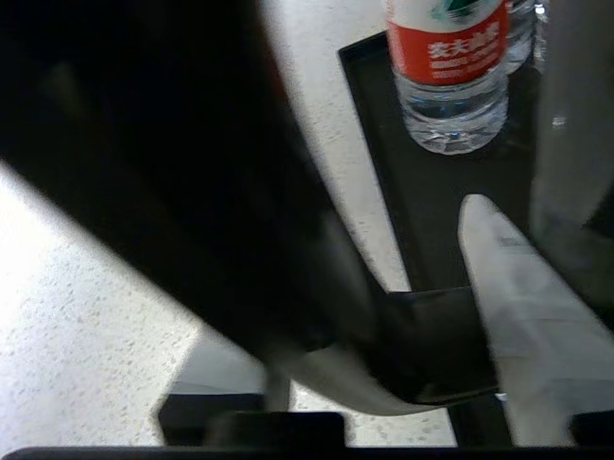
What's the distance from my viewpoint to the spot at x=344, y=135 in inches? Reply in plain English.
Answer: Somewhere near 12.2 inches.
What's the distance from my viewpoint to the spot at x=314, y=32 in inches? Reply in plain English.
Answer: Somewhere near 14.8 inches.
What's the distance from my viewpoint to the spot at x=138, y=318 in inches? Reply in plain English.
Answer: Somewhere near 12.4 inches.
What's the distance from my viewpoint to the spot at x=457, y=89 in inches? Reply in plain English.
Answer: Somewhere near 9.1 inches.
